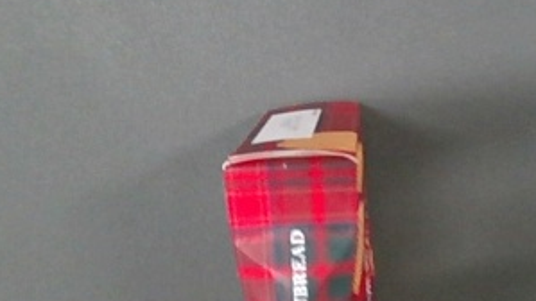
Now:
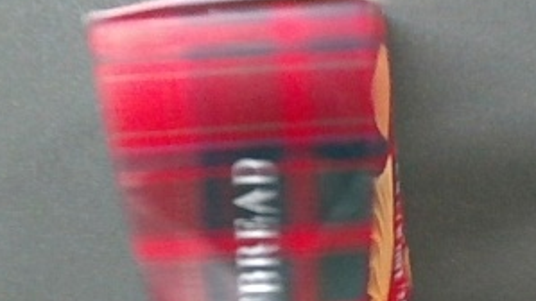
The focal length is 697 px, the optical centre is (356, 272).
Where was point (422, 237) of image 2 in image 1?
[377, 240]
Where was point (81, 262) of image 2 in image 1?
[154, 249]
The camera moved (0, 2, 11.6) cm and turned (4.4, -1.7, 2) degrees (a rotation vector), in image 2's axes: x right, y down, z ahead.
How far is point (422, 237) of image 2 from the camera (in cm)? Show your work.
Same point in image 1: (377, 240)
Lens distortion: small
With the camera's turn undone = (377, 240) rotated by (-4.4, 1.7, -2) degrees = (398, 292)
Disparity in y = 292 − 237 = 55 px
Pixels from centre = 292 − 272 = 20 px
Depth = (focal length × move down − pixels from centre × move ahead) ÷ disparity = (697 × 2 − 20 × 11.6) ÷ 55 = (1394 − 232) ÷ 55 = 1162 ÷ 55 = 21.1 cm
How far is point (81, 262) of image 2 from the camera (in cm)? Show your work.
Same point in image 1: (154, 249)
Lens distortion: small
With the camera's turn undone = (154, 249) rotated by (-4.4, 1.7, -2) degrees = (176, 309)
Disparity in x = 176 − 81 = 95 px
Pixels from centre = 176 − 356 = -180 px
Depth = (focal length × move right − pixels from centre × move ahead) ÷ disparity = (697 × 0 − (-180) × 11.6) ÷ 95 = (0 − (-2088)) ÷ 95 = 2088 ÷ 95 = 22.0 cm
